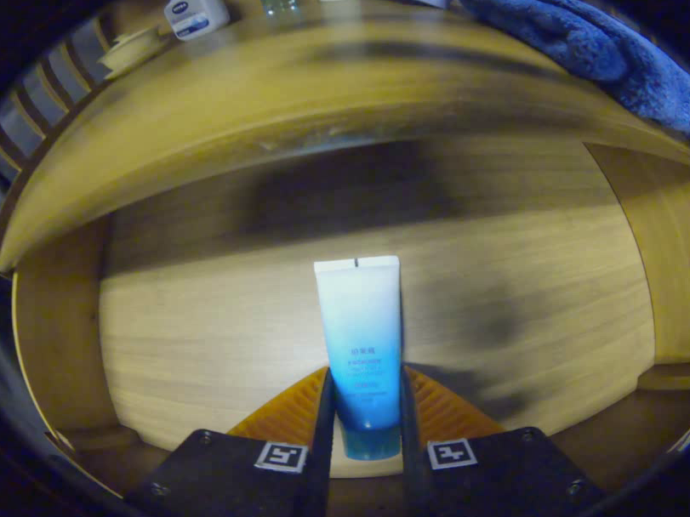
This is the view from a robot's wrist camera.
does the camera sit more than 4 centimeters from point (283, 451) Yes.
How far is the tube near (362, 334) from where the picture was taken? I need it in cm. 12.6 centimeters.
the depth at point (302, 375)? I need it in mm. 157 millimeters.
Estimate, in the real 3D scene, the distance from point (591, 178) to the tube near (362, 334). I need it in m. 0.275 meters.
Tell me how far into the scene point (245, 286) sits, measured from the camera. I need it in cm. 18.1 centimeters.
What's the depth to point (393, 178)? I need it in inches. 7.9 inches.
